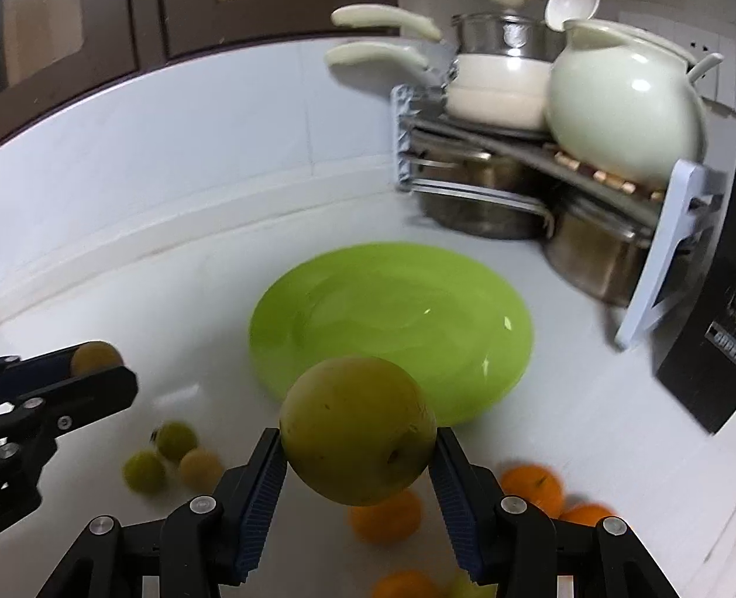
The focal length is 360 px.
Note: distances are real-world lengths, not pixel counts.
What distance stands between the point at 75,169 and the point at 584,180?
563 mm

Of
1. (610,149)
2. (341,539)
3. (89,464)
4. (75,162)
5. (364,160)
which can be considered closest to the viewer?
(341,539)

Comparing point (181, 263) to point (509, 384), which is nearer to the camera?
point (509, 384)

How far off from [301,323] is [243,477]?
0.690 feet

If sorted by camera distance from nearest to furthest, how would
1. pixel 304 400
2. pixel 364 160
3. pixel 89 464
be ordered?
pixel 304 400
pixel 89 464
pixel 364 160

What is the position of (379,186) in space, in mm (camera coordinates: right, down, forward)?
(18, -173, 533)

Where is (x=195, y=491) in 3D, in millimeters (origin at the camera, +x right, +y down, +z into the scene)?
(-102, 111, 173)

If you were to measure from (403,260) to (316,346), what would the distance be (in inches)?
5.16

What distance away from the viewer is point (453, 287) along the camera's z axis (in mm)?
321

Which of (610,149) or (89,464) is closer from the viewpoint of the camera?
(89,464)

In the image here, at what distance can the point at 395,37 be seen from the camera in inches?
18.15

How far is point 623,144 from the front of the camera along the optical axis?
0.198 metres

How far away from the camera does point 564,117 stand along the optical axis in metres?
0.236

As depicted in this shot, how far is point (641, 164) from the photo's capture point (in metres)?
0.198

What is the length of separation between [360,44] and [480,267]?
310 millimetres

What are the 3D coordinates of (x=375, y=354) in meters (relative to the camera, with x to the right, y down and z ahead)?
(0.005, 0.040, 0.262)

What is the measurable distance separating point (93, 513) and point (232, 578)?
0.200 m

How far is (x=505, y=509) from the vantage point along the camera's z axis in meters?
0.067

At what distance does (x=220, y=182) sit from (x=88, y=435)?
358mm

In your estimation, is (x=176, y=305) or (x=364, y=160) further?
(x=364, y=160)

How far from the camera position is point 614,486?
0.163m

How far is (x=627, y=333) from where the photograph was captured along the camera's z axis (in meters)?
0.231

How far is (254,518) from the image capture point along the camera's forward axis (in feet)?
0.235
